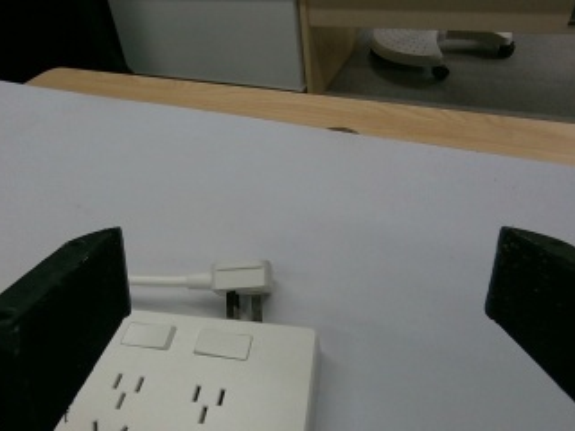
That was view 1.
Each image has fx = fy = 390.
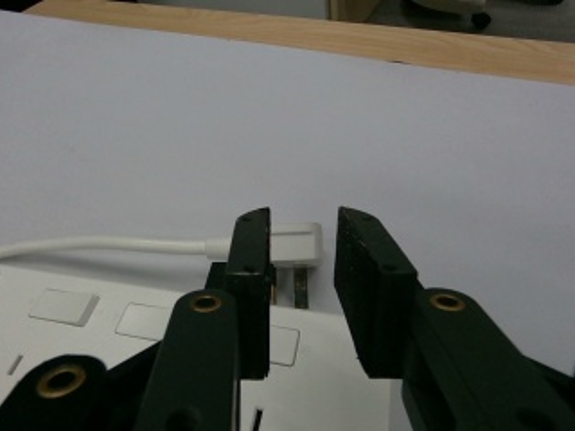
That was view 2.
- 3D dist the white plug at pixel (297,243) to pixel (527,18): 174.6 cm
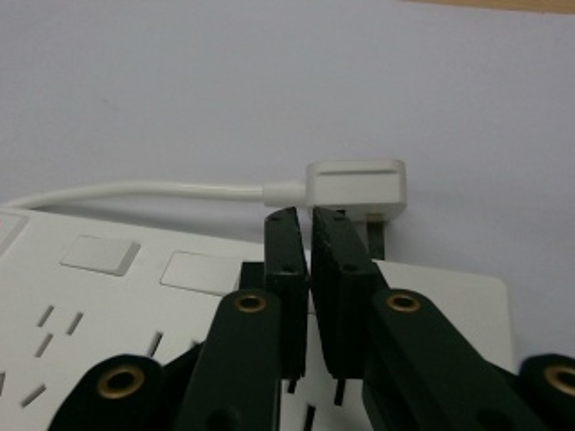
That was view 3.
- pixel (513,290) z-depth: 14.0 cm
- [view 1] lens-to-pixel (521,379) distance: 20.4 cm
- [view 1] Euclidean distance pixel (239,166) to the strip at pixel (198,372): 20.4 cm
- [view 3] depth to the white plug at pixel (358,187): 13.7 cm
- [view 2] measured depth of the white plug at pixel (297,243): 16.3 cm
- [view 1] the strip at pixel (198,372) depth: 19.7 cm
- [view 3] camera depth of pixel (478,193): 16.9 cm
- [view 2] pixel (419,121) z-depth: 25.4 cm
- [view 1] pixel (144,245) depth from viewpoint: 29.8 cm
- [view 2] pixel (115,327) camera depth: 15.5 cm
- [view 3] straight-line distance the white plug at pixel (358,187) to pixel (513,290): 6.6 cm
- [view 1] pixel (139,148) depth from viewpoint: 40.0 cm
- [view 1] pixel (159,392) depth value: 19.1 cm
